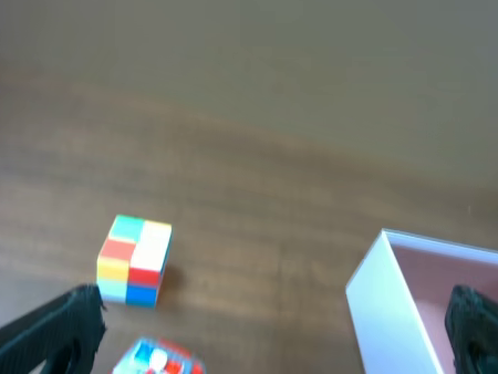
Q: gripper pushed 80 millimetres where it points... still short of the cube at (134,252)? Write 1 for yes and 0 for no.
A: 1
Q: how much to nudge the hand left or right for the cube at (134,252)
Measure in millimetres.
A: left 114 millimetres
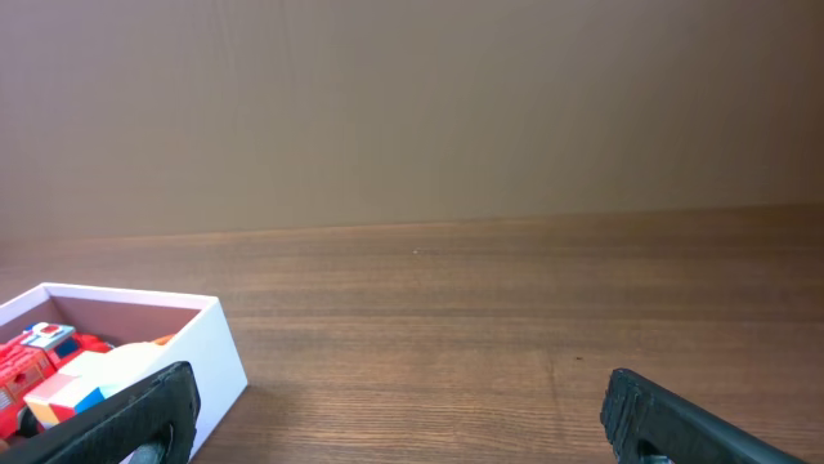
Q: gripper pushed 250 millimetres where it points... still short of the red toy? Write 1 for yes and 0 for no.
A: 0
Q: how much to nudge the hand left or right for the red toy
Measure in millimetres.
A: left 284 millimetres
